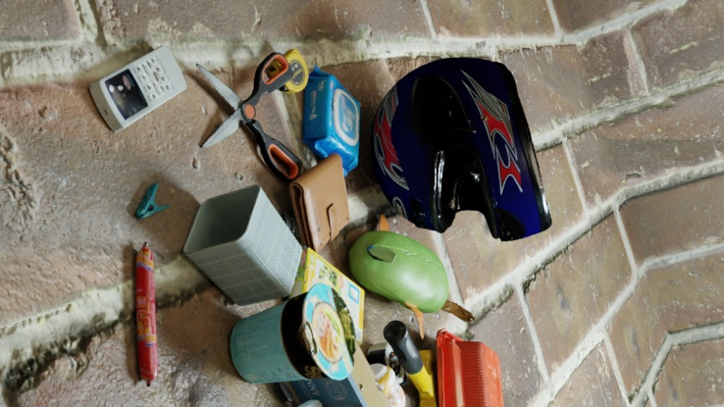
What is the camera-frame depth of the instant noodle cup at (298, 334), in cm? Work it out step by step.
Edges: (229, 336), (352, 337)
Physical span across the view ≈ 14.3 cm
Apparent span = √((352 − 229)² + (337 − 336)²) = 123 px
Focal length ≈ 900 px
Depth = focal length × physical span ÷ apparent span = 900 × 14.3 ÷ 123 = 104.6 cm
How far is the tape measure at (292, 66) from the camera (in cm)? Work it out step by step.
Edges: (277, 55), (300, 92)
Physical span across the view ≈ 6.2 cm
Apparent span = √((300 − 277)² + (92 − 55)²) = 44 px
Depth = focal length × physical span ÷ apparent span = 900 × 6.2 ÷ 44 = 126.8 cm
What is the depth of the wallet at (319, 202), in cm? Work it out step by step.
Edges: (337, 154), (317, 250)
Physical span across the view ≈ 13.5 cm
Apparent span = √((337 − 317)² + (250 − 154)²) = 98 px
Depth = focal length × physical span ÷ apparent span = 900 × 13.5 ÷ 98 = 124.0 cm
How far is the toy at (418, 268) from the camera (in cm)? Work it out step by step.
Edges: (364, 233), (470, 322)
Physical span across the view ≈ 20.9 cm
Apparent span = √((470 − 364)² + (322 − 233)²) = 138 px
Depth = focal length × physical span ÷ apparent span = 900 × 20.9 ÷ 138 = 136.3 cm
